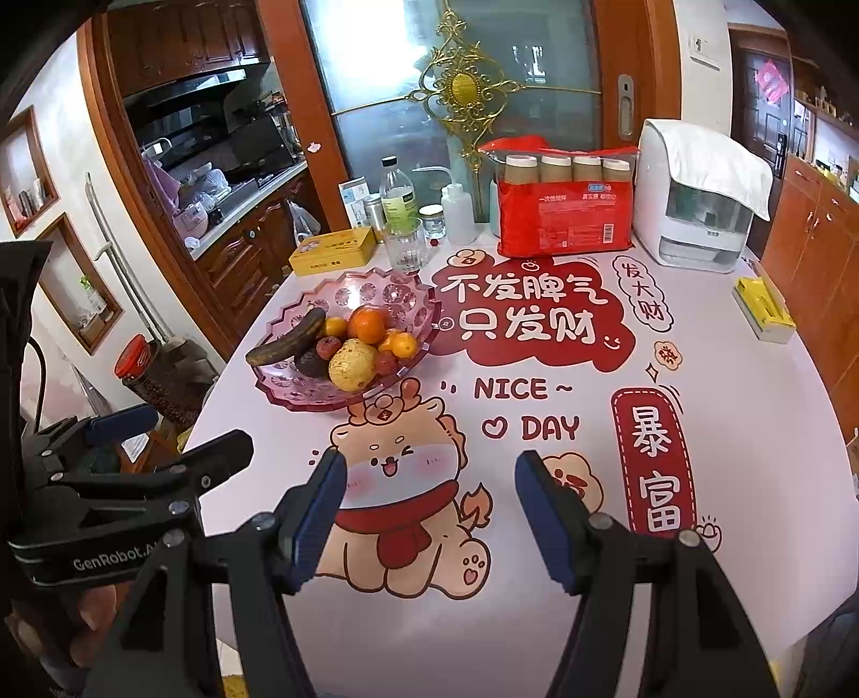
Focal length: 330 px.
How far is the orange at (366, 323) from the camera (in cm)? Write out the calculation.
Actual span ~ 4.6 cm
Endpoints: (366, 307), (366, 343)
Apparent span = 343 - 307 = 36 px
Distance from the camera = focal length * actual span / apparent span = 330 * 4.6 / 36 = 42.2 cm
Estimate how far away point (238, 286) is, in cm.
135.6
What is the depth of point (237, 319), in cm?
136.3
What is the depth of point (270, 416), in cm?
44.2
